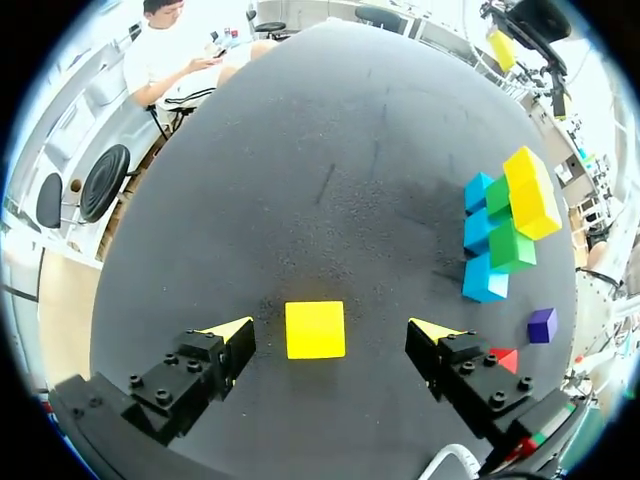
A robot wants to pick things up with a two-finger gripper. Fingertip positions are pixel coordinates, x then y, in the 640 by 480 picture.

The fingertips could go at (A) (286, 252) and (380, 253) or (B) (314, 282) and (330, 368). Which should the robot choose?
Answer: B

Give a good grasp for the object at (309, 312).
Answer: [[271, 326], [355, 325]]

